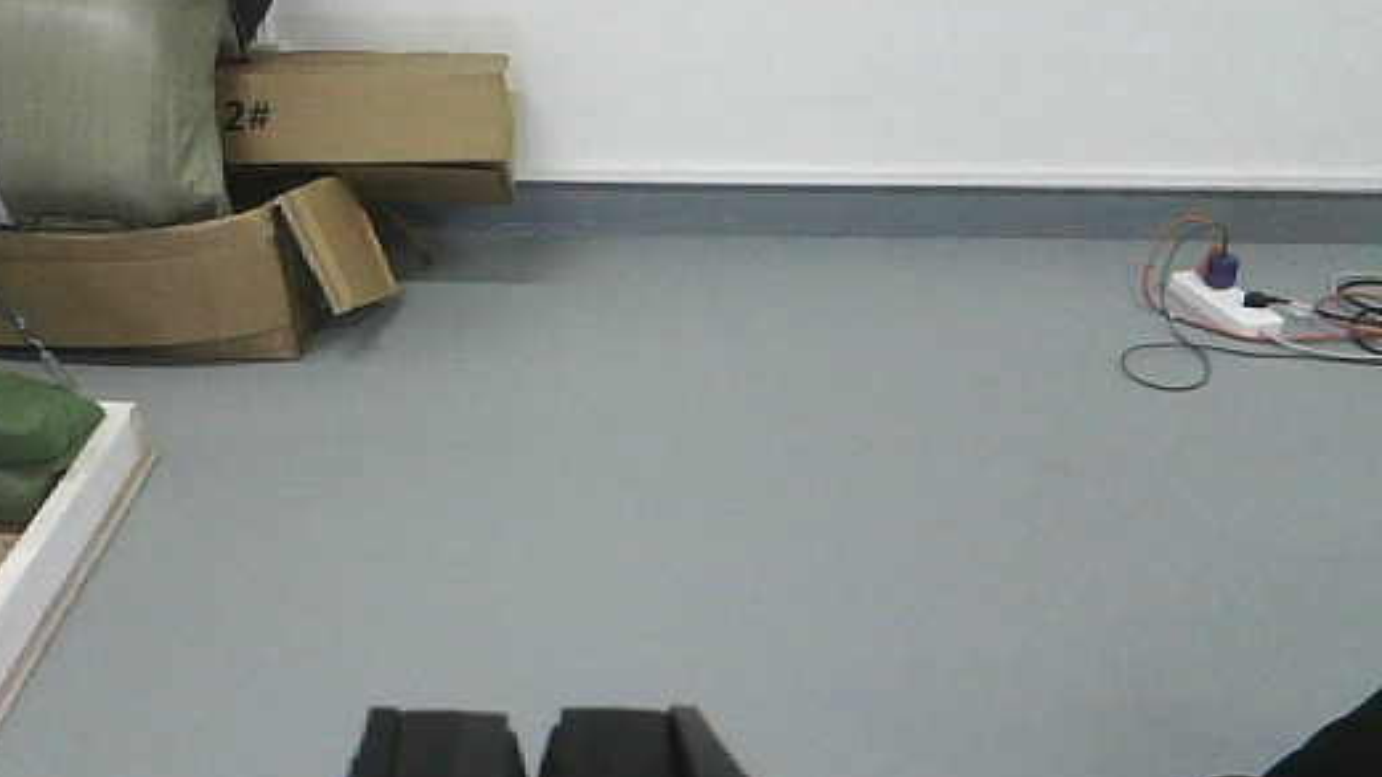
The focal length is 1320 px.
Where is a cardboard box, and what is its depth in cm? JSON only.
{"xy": [412, 125], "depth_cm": 218.8}
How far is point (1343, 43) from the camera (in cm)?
228.3
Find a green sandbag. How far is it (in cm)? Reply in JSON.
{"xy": [99, 1], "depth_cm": 193.0}
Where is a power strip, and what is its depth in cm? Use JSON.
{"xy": [1208, 306], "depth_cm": 221.2}
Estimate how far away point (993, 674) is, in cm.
147.4
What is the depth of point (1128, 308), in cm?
225.3
